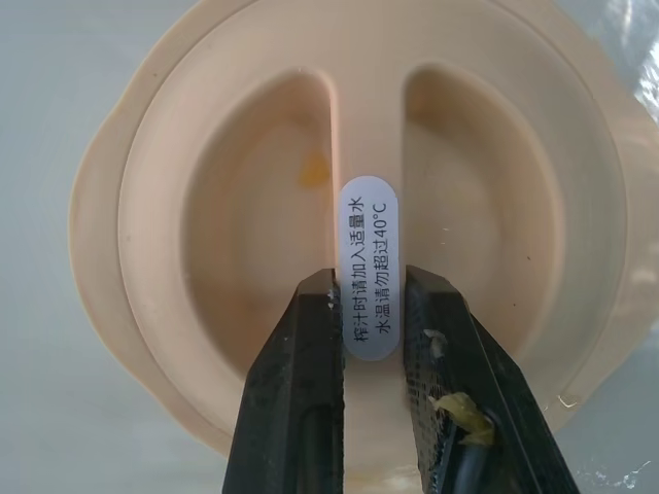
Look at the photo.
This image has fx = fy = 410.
In this image, the depth of the spot at pixel (x=388, y=257) is roughly 8.3 cm.
From the lens, the spot at pixel (x=648, y=228) is about 9.5 cm away.
Straight-line distance, the spot at pixel (x=630, y=183) to the spot at pixel (x=300, y=39): 8.4 cm.
Measured from the camera, the spot at pixel (x=630, y=183) is 9.6 cm away.
The distance from the camera to the spot at pixel (x=556, y=170) is 9.4 cm.
The straight-line distance between the spot at pixel (x=648, y=228) and the spot at pixel (x=388, y=257) is 6.5 cm.
The spot at pixel (x=654, y=311) has a depth from the camera of 9.9 cm.
